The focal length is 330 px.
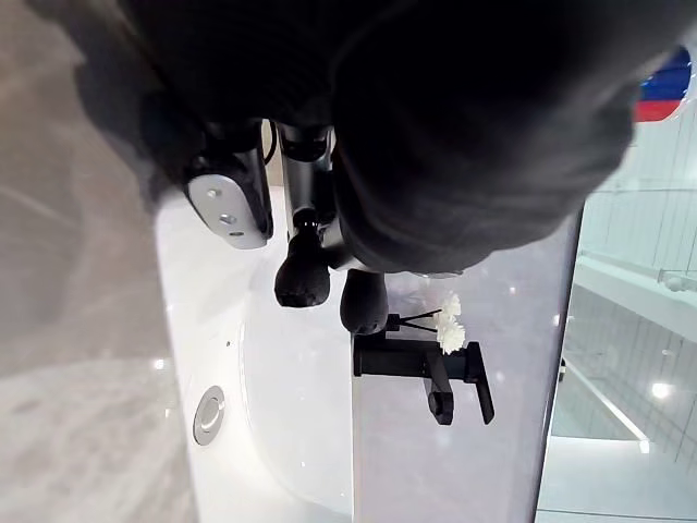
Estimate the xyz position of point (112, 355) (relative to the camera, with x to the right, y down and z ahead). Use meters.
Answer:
(-0.080, 0.027, 0.108)

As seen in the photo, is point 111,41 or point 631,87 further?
point 111,41

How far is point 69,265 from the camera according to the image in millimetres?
86

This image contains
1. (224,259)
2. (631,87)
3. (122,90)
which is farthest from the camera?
(224,259)

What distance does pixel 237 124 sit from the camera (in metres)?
0.074

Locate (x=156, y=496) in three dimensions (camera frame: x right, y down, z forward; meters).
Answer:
(-0.085, 0.094, 0.138)

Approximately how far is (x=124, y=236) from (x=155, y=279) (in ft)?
0.049

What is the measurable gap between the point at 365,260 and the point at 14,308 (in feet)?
0.279

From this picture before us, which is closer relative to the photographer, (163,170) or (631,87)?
(631,87)

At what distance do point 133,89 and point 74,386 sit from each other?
85 millimetres

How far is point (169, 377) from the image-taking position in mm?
135

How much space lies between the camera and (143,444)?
0.129 metres

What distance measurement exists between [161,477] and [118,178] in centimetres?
13.0

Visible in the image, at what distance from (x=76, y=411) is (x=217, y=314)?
5.0 centimetres

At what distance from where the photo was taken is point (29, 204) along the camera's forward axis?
2.95 inches

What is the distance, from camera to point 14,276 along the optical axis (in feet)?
0.253

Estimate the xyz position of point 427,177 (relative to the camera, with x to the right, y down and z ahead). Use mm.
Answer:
(11, -16, 54)

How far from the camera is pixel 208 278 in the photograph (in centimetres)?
12.6

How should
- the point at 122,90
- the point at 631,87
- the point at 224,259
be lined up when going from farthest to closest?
the point at 224,259 > the point at 122,90 > the point at 631,87

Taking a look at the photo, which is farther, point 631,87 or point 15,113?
point 15,113

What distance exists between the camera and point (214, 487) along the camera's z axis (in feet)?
0.582

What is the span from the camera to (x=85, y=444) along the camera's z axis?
0.345ft
